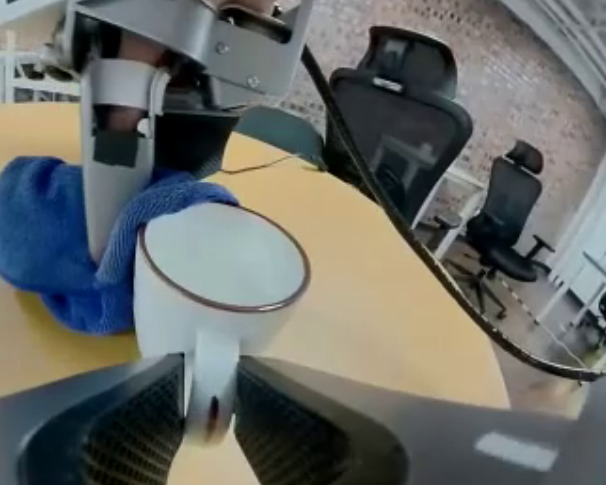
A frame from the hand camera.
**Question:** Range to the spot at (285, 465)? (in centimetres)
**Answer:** around 7.7cm

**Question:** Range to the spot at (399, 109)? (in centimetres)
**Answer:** around 85.9cm

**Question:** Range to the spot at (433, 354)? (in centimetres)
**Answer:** around 28.3cm

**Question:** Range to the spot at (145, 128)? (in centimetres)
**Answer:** around 9.4cm

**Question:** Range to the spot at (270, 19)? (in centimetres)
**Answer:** around 10.8cm

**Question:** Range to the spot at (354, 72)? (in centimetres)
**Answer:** around 90.6cm

